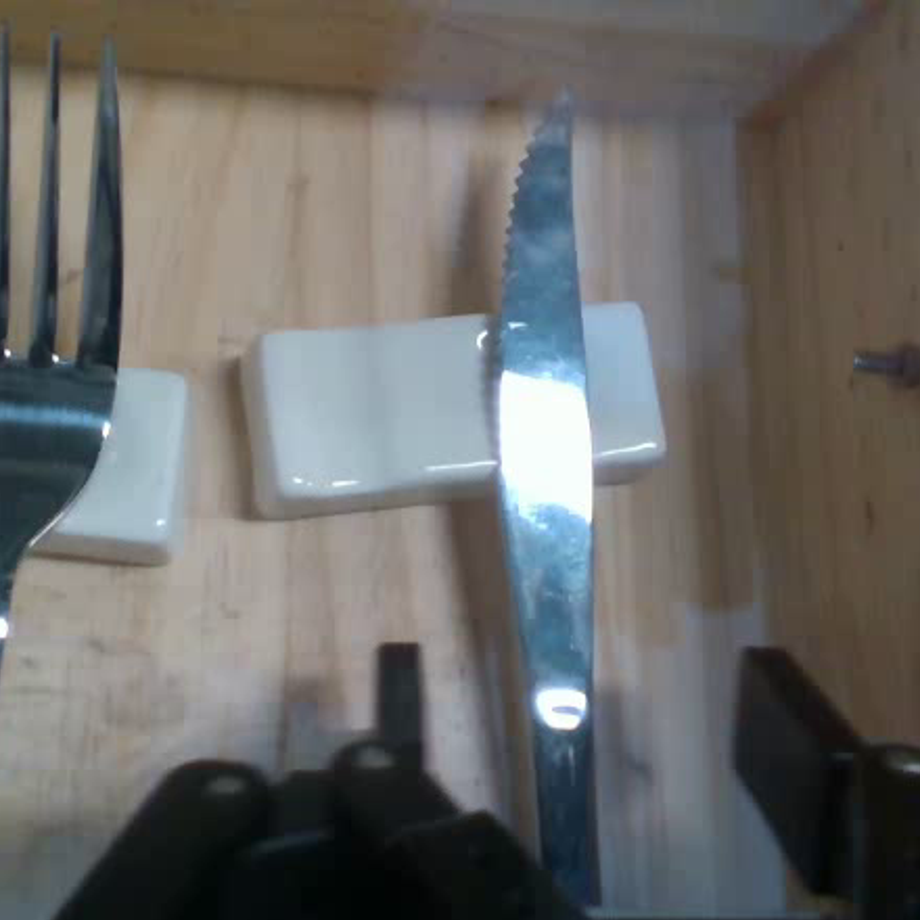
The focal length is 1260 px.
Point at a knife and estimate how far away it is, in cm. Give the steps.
Position in the image: (546, 504)
Opposite edges: (501, 506), (593, 502)
Size in pixels = √((593 - 501)² + (506 - 502)²) = 92 px
Actual size ≈ 1.7 cm
Distance from the camera = focal length × actual size / size in pixels = 1260 × 1.7 / 92 = 23.3 cm
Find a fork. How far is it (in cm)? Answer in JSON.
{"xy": [1, 450], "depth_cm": 20.8}
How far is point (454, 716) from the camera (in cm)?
23.0
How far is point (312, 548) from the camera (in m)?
0.233
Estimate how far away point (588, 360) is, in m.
0.233
